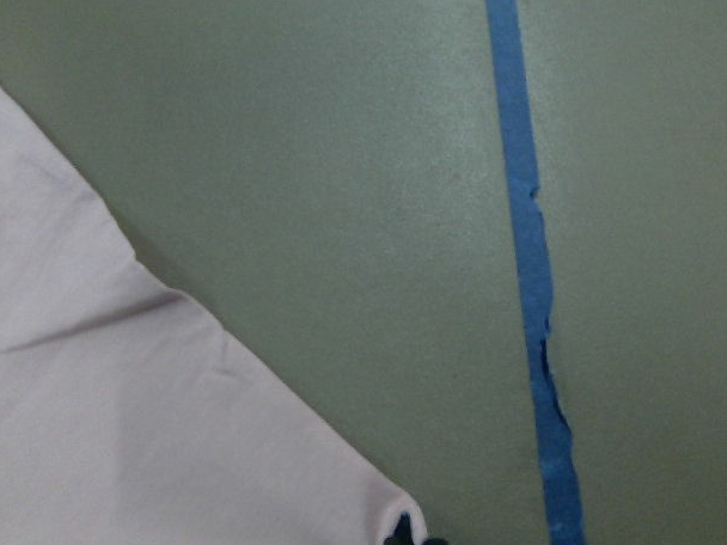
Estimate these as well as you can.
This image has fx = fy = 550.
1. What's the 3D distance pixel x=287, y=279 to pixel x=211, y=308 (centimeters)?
~2.6 centimeters
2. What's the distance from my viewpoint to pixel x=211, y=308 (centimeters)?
It's 17.4 centimeters away.
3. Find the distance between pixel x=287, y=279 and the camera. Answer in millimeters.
Roughly 174 millimeters.
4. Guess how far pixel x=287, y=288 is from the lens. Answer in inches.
6.8 inches, roughly.
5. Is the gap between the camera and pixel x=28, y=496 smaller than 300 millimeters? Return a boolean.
True
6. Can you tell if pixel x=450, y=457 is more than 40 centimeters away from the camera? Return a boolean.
False
